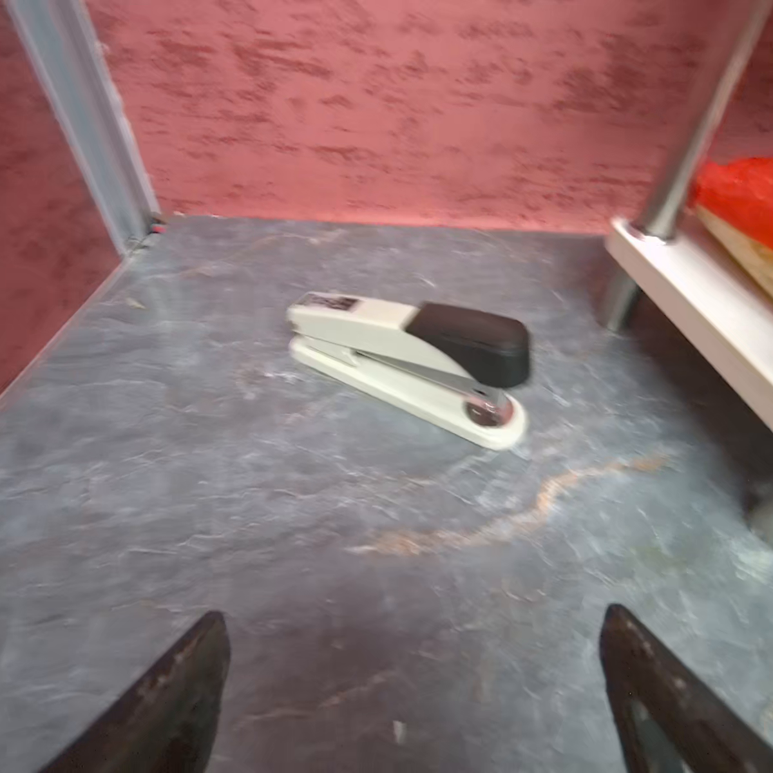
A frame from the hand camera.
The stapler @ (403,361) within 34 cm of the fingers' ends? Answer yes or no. Yes.
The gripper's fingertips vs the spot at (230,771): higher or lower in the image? Higher.
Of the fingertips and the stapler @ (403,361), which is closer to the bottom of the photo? The fingertips.
